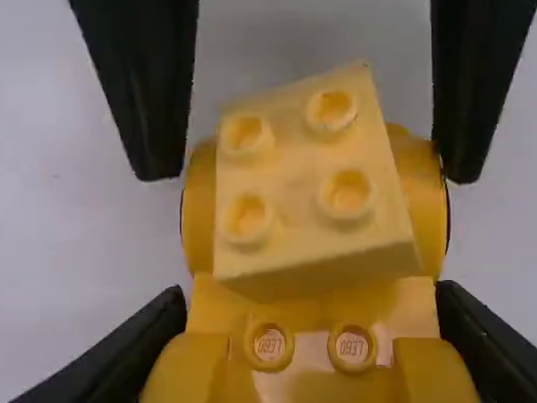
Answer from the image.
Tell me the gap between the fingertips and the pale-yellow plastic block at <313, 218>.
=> Roughly 41 millimeters.
